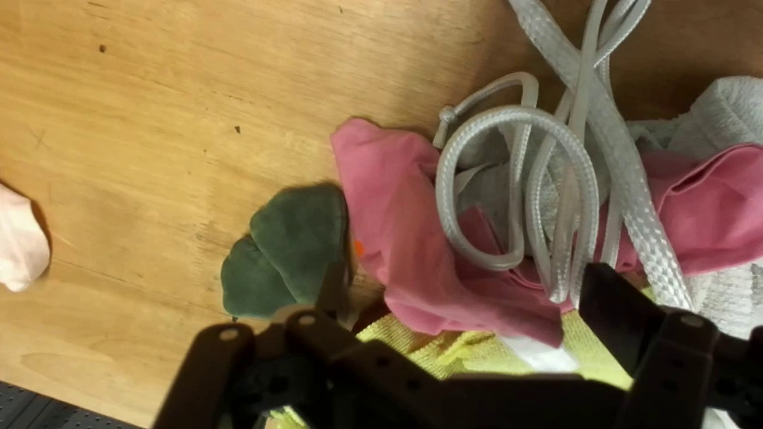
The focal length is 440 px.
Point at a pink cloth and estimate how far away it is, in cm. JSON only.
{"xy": [25, 251], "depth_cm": 31.1}
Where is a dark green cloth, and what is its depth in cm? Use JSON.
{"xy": [279, 258], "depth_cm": 28.1}
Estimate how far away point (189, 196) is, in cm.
29.7
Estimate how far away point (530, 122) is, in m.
0.184
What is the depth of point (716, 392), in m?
0.114
